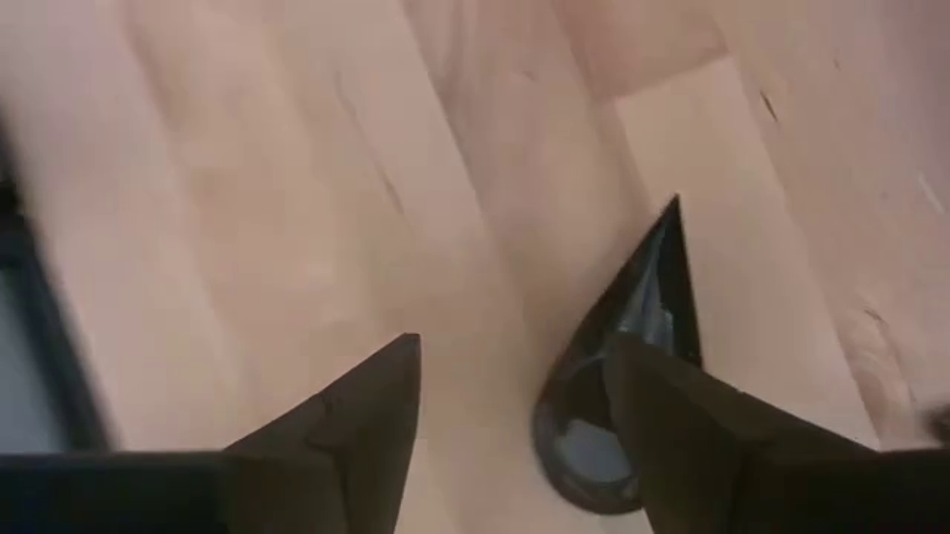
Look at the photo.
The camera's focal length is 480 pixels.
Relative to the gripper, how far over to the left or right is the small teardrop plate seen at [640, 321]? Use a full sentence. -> The horizontal offset in the image from the tool tip to the small teardrop plate seen at [640, 321] is 4.0 cm right.
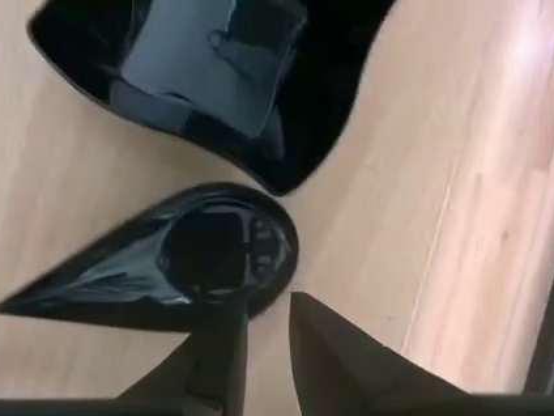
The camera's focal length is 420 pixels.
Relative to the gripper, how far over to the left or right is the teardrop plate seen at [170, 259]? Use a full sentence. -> The horizontal offset in the image from the tool tip to the teardrop plate seen at [170, 259] is 3.1 cm left.
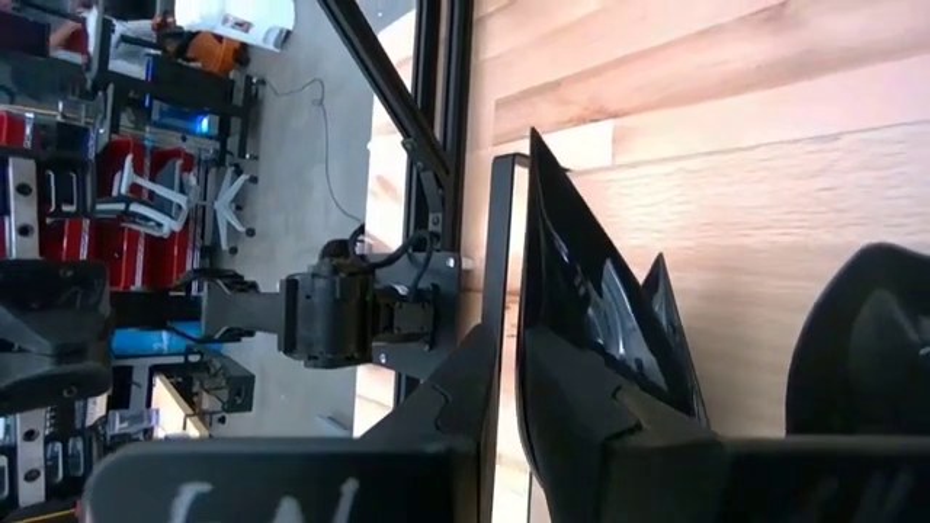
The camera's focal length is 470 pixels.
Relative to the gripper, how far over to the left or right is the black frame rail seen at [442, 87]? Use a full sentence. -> The horizontal offset in the image from the tool tip to the black frame rail seen at [442, 87] is 3.9 cm left.
